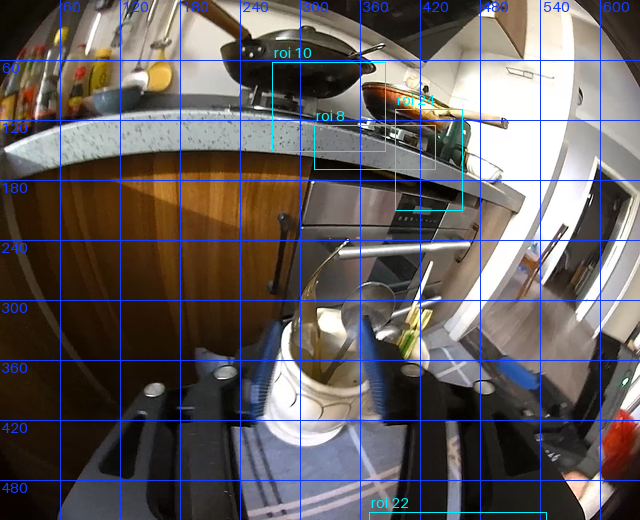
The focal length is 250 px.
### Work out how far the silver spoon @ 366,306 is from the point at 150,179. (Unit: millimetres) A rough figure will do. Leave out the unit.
279

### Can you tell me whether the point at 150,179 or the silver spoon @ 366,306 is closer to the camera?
silver spoon @ 366,306

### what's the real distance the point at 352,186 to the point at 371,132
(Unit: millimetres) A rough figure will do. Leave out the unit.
187

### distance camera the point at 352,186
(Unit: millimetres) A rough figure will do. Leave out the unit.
387

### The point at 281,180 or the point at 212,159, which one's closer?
point at 212,159

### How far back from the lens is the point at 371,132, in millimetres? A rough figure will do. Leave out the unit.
470

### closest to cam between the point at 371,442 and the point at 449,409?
point at 449,409

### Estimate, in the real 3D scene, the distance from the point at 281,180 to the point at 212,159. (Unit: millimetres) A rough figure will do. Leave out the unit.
101

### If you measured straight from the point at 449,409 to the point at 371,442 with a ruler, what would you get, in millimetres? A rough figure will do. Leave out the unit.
259

